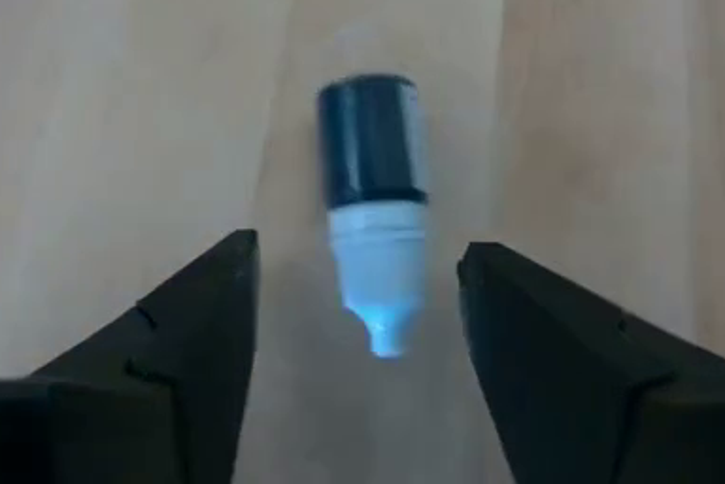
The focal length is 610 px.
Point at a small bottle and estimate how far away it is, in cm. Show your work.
Pixel: (369, 112)
Edges: (367, 74), (387, 355)
Size in pixels = √((387 - 367)² + (355 - 74)²) = 282 px
True size ≈ 5.2 cm
Distance from the camera = focal length · true size / size in pixels = 610 · 5.2 / 282 = 11.2 cm
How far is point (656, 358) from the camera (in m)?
0.064
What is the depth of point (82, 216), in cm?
12.2
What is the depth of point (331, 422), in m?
0.116
